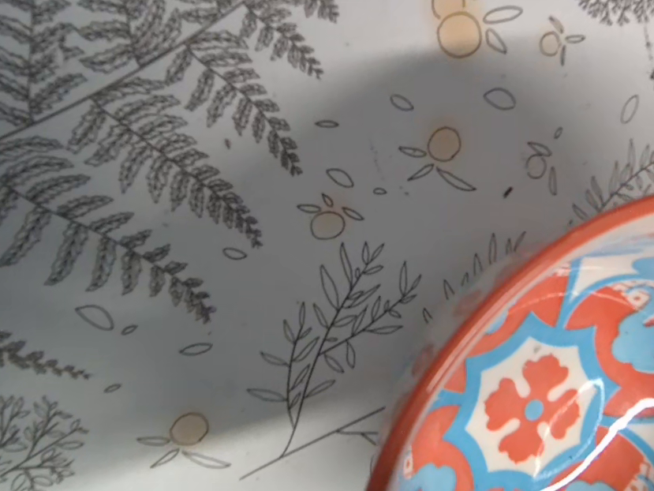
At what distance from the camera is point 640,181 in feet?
0.461

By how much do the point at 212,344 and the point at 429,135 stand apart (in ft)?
0.228

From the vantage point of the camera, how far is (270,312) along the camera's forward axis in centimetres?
13.0

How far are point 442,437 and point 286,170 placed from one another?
0.072m

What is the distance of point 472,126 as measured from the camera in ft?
0.420

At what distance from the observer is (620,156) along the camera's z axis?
0.137 metres

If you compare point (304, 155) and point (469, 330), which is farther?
point (304, 155)

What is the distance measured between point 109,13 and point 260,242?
0.177 feet

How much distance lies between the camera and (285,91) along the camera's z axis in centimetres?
11.8

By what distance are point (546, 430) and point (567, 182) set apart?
0.062m

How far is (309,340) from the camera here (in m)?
0.133

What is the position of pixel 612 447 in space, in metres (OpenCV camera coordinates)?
(0.079, 0.052, 0.143)

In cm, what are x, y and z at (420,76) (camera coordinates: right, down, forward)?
(2.3, -3.7, 12.3)

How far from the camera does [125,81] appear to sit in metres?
0.112

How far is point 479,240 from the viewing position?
13.5cm

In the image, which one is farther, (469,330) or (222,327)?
(222,327)

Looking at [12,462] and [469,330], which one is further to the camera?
[12,462]
